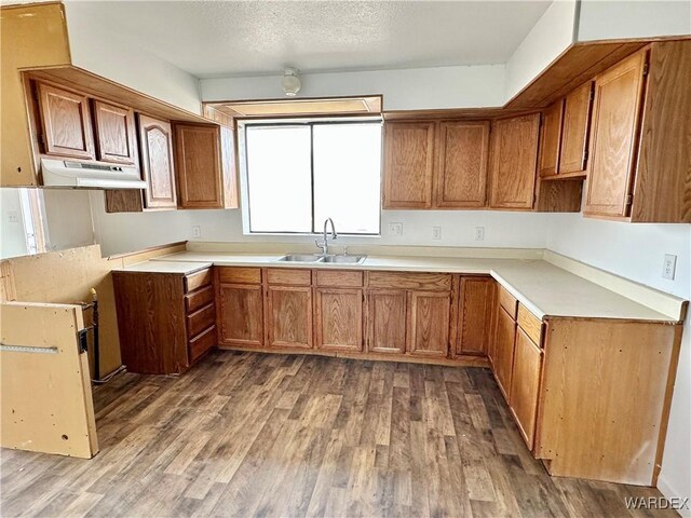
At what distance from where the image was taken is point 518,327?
232 cm

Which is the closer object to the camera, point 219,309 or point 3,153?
point 3,153

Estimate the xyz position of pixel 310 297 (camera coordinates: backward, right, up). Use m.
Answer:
(-3.28, -0.31, -0.34)

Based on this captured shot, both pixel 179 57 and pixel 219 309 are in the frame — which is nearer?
pixel 179 57

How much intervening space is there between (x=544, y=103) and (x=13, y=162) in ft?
11.3

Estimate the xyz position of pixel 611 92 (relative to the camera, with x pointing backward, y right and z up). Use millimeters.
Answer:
(-1882, 1357, 851)

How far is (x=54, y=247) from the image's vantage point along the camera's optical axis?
3.59 m

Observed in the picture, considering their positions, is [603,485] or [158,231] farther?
[158,231]

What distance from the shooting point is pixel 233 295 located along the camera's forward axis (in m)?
3.40

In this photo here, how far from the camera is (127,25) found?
2.21 meters

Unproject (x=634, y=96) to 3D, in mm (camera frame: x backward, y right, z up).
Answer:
(-1695, 1327, 746)

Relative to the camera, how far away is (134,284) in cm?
298

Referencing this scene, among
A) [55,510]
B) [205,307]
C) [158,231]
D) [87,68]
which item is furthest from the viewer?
[158,231]

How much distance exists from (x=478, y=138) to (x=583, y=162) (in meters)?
1.05

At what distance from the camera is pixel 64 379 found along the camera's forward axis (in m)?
2.04

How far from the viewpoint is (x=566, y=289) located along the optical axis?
91.0 inches

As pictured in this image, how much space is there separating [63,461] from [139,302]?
4.00ft

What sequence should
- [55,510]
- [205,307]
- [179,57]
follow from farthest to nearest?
[205,307] → [179,57] → [55,510]

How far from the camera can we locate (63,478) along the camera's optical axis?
1923 mm

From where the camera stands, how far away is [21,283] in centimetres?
228

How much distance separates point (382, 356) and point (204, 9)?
2803 mm

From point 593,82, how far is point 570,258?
131cm

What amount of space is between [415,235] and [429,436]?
1859 millimetres
